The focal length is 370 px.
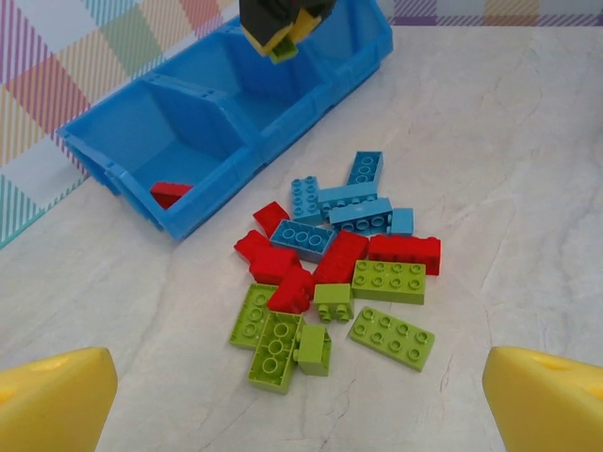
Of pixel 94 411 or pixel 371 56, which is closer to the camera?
pixel 94 411

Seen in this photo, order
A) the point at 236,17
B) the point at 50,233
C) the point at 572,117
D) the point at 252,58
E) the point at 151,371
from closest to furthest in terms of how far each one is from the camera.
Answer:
1. the point at 151,371
2. the point at 572,117
3. the point at 50,233
4. the point at 252,58
5. the point at 236,17

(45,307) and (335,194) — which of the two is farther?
(45,307)

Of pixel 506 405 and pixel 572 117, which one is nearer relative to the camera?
pixel 506 405

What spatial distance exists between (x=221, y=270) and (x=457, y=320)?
24.4 centimetres

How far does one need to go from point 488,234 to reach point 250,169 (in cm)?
28.3

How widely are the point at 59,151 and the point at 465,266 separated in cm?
63.3

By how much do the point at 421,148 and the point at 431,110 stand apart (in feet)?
0.267

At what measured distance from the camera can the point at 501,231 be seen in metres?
0.358

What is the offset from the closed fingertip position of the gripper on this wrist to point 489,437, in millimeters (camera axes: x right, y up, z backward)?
(134, -111, -161)

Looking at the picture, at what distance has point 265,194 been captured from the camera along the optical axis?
479mm

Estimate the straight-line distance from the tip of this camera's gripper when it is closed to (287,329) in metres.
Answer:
0.236

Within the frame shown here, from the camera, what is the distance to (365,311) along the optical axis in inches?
12.75

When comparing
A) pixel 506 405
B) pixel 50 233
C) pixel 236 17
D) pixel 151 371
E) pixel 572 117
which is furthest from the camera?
pixel 236 17

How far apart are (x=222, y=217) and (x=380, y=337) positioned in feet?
0.828

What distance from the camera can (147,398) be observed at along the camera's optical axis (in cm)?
33.6

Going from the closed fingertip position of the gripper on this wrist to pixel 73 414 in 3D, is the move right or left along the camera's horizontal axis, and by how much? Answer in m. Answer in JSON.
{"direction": "left", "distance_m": 0.048}

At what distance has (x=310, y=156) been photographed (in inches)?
19.97

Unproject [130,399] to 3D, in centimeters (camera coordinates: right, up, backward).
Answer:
(-15.4, -16.0, -34.0)

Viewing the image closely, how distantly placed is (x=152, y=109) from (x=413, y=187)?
1.353 ft

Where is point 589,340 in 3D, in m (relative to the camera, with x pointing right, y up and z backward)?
(0.223, -0.086, -0.278)

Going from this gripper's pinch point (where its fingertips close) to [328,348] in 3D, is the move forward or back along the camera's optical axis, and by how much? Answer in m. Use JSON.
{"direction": "forward", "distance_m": 0.219}

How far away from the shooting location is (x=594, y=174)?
37.5 centimetres

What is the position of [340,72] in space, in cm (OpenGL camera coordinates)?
(6.4, 22.1, -52.8)

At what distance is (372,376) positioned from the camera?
0.300m

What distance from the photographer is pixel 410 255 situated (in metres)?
0.331

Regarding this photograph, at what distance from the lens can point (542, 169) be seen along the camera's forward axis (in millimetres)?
396
